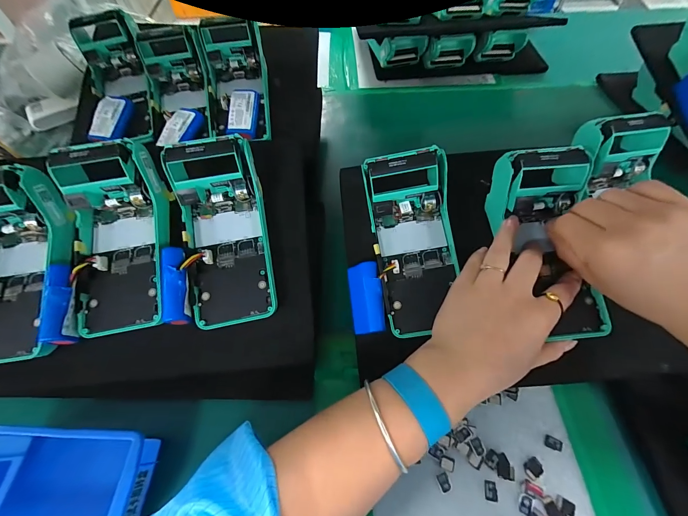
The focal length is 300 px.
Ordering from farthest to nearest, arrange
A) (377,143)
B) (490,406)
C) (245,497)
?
(377,143), (490,406), (245,497)

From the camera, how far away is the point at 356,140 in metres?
0.548

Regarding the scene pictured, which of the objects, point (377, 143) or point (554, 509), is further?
point (377, 143)

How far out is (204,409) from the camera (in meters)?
0.309

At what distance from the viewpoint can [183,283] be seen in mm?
268

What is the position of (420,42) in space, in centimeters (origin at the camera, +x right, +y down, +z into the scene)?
(14.8, -41.5, 57.5)

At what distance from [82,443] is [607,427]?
1.766 ft

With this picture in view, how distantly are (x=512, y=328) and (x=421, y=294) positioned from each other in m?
0.080

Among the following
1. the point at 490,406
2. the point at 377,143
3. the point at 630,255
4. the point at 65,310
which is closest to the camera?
the point at 630,255

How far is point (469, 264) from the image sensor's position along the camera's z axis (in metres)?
0.275

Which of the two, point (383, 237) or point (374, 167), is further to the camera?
point (383, 237)

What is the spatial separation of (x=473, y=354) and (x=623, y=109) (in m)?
0.604

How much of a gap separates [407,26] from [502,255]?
47.9cm

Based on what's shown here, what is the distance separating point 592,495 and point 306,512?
0.274 m

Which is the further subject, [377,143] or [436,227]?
[377,143]

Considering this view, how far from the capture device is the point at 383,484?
20.1cm

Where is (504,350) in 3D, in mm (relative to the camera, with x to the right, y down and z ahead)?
(124, 71, 232)

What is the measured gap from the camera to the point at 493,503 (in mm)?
266

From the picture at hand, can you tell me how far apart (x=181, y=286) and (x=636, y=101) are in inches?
29.71

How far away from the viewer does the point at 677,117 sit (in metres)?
0.434

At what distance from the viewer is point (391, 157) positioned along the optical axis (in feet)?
0.893

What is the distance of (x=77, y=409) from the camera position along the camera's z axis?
0.322 metres

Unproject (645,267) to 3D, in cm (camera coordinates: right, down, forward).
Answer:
(21.0, 0.7, 20.8)
